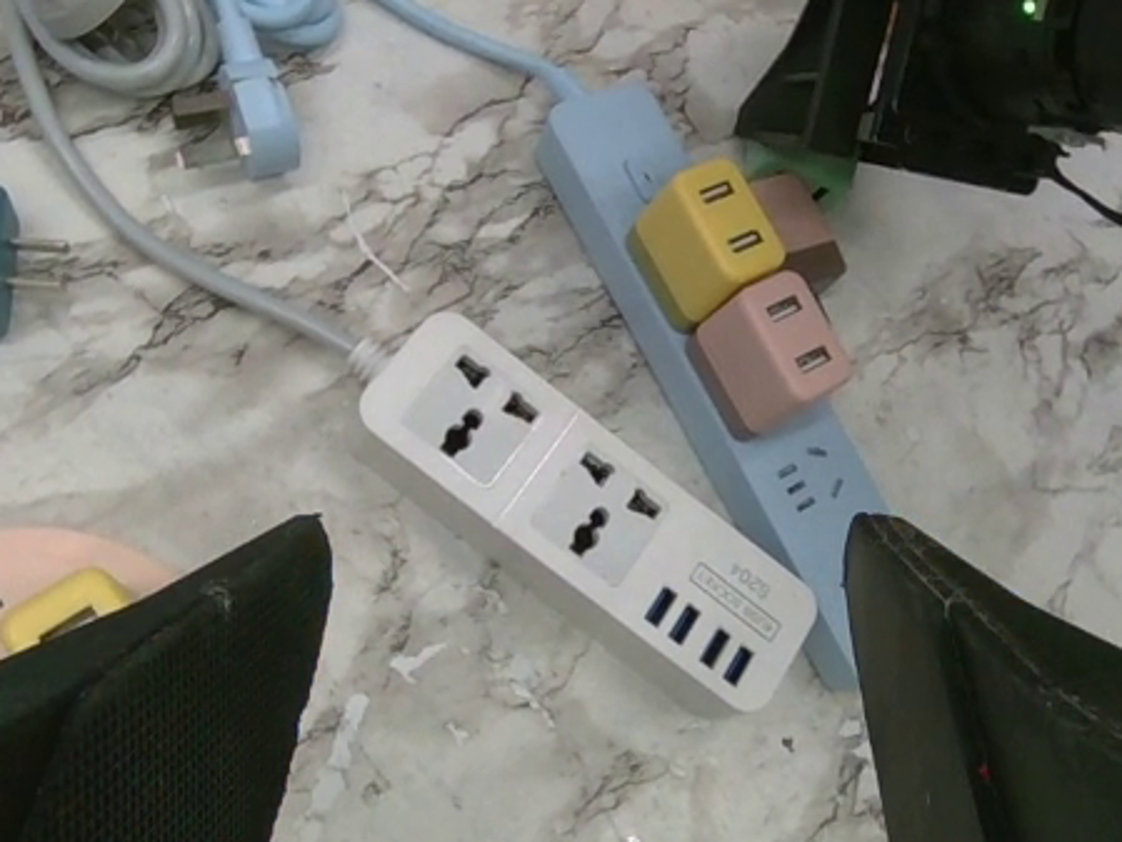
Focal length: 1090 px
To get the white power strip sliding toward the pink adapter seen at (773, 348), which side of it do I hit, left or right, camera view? Left.
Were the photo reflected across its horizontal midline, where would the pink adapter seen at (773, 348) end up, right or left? Right.
